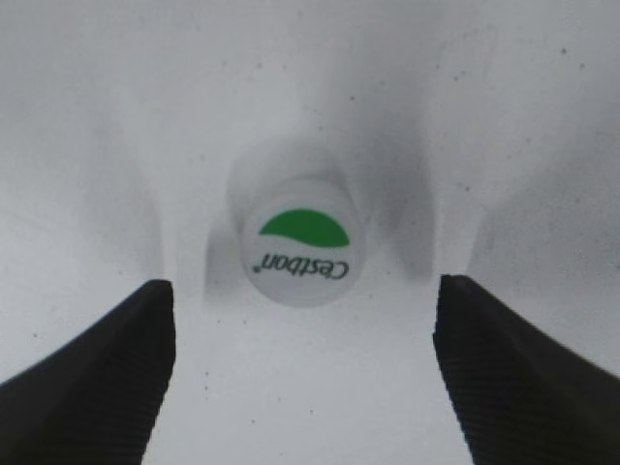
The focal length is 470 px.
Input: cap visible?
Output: Yes.
